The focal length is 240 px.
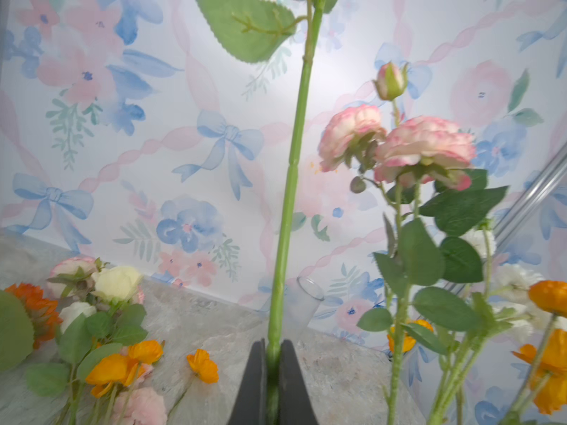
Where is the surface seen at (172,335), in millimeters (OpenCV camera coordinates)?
(-224, 231, 460)

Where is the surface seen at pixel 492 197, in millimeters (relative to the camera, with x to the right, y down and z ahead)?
(148, -10, 178)

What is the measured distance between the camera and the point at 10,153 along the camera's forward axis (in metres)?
0.429

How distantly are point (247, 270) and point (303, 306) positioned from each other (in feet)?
0.702

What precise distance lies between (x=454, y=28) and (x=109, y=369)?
84.3cm

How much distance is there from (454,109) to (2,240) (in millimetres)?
1005

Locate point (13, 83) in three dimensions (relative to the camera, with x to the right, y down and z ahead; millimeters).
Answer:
(-477, -214, 396)

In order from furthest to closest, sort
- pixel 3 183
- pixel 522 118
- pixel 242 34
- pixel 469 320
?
pixel 522 118 → pixel 3 183 → pixel 469 320 → pixel 242 34

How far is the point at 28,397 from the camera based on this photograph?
0.920ft

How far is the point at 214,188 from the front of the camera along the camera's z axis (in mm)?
539

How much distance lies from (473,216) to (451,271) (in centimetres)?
4.0

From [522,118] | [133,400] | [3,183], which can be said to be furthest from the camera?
[522,118]

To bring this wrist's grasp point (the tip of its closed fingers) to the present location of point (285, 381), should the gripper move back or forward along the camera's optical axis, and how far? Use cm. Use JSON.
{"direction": "back", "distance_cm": 2.2}

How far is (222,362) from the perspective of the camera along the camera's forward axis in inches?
18.52

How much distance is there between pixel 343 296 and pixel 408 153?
61.3 cm

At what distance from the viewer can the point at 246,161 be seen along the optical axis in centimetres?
53.5

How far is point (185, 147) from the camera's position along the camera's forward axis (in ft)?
1.627

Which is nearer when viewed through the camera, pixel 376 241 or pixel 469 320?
pixel 469 320

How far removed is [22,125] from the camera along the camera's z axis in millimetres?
419

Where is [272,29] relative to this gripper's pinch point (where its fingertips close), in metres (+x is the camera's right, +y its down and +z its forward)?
(0.001, -0.128, 0.013)

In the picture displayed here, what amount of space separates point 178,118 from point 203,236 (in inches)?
9.92

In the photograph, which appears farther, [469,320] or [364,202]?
[364,202]

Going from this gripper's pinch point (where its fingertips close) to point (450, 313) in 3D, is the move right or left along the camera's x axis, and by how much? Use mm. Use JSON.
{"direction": "right", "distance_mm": 121}

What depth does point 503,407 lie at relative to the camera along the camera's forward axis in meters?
0.603

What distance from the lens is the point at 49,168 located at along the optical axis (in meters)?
0.452

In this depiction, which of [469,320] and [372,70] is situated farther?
[372,70]

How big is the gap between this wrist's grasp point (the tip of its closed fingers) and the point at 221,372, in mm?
447
